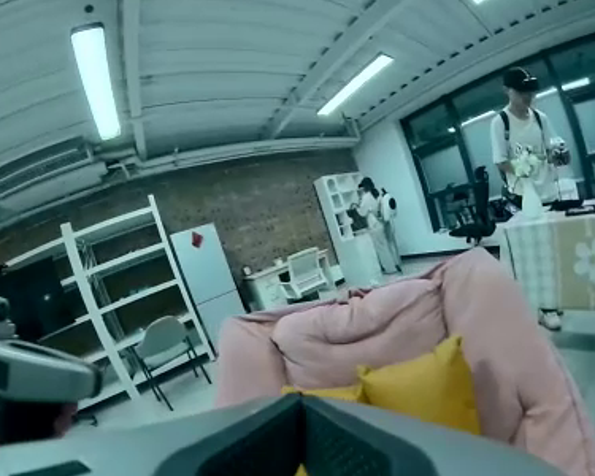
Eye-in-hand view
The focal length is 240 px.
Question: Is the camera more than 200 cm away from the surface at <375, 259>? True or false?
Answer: True

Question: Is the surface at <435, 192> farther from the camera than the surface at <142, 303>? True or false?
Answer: True

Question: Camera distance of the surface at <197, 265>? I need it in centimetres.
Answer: It's 257 cm away.

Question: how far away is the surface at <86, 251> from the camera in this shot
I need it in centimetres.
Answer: The camera is 233 cm from the surface at <86, 251>.

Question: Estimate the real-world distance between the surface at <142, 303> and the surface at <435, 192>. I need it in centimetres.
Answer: The distance is about 464 cm.

